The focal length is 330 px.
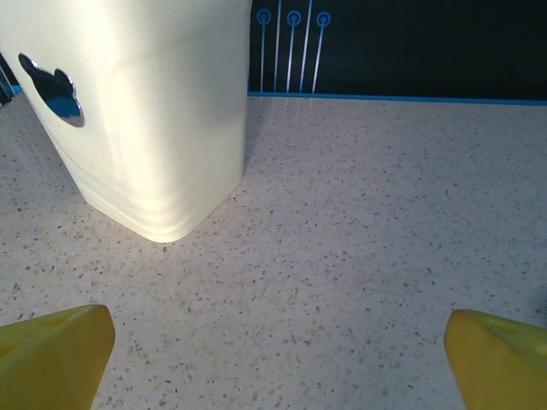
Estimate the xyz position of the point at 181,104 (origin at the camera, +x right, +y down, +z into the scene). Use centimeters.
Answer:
(-5.4, -5.9, 19.6)

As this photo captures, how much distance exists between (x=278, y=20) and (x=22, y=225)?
0.351 metres

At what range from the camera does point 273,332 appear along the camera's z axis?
0.733ft

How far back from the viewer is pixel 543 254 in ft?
0.925

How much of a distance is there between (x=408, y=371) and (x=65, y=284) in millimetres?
244

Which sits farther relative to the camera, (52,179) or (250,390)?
(52,179)

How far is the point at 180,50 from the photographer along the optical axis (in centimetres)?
17.5

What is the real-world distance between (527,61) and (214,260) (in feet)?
1.689

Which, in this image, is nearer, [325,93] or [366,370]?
[366,370]

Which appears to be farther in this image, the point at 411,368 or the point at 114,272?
the point at 114,272

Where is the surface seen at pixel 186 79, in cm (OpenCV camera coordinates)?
(-4.9, -7.1, 18.9)

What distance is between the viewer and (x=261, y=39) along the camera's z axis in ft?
1.389

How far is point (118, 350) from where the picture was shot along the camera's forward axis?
0.688 feet

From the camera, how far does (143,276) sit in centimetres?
24.7

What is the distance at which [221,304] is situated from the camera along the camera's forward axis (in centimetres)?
23.5

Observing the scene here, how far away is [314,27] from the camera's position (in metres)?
0.417

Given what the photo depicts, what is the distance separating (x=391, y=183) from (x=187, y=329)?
0.233 m

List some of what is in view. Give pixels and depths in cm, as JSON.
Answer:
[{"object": "cream holder", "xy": [146, 112], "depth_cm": 18.4}]
